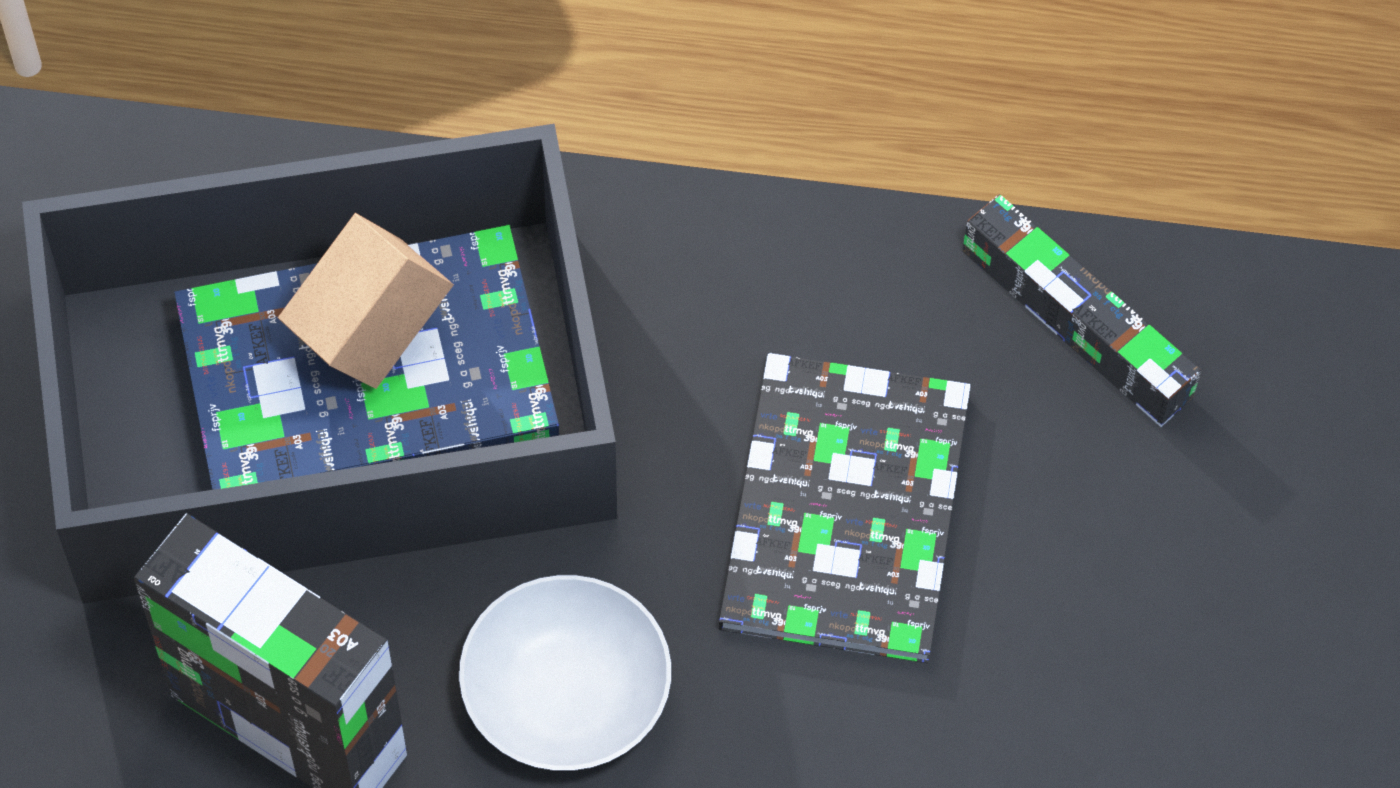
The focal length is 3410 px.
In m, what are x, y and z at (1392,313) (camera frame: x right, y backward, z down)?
(0.510, -2.511, -0.059)

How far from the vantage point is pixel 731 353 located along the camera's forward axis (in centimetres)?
248.9

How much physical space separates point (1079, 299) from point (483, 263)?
43.3cm

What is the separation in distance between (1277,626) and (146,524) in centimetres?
78.8

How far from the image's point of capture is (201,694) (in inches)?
90.82

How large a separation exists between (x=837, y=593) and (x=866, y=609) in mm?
23

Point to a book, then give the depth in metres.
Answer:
(343, 418), 2.417 metres

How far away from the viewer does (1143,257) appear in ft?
8.304

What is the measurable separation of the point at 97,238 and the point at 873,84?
130.9cm

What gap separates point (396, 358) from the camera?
2408mm

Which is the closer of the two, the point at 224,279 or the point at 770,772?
the point at 770,772

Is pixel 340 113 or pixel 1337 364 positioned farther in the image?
pixel 340 113

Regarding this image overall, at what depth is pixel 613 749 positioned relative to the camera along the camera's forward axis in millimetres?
2319

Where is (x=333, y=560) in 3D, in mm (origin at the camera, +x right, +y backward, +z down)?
(-258, -2401, 117)

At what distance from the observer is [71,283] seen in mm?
2489

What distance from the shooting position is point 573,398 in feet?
8.092

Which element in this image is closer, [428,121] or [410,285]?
[410,285]

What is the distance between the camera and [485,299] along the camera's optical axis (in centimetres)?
246.4
